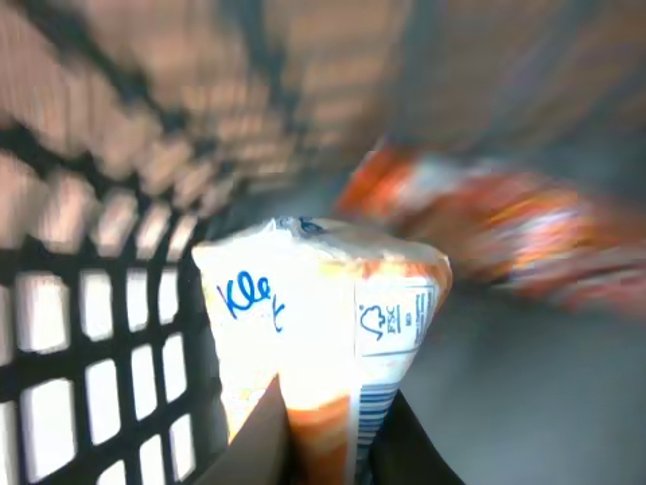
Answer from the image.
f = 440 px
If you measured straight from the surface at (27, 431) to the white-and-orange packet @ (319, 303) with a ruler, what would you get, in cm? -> About 11.1 cm, straight-line.
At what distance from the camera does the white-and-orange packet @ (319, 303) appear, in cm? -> 7.3 cm, roughly.
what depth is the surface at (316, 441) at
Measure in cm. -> About 7.6 cm from the camera.
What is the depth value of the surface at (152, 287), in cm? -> About 19.3 cm from the camera.
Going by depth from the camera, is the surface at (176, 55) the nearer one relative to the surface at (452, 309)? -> yes
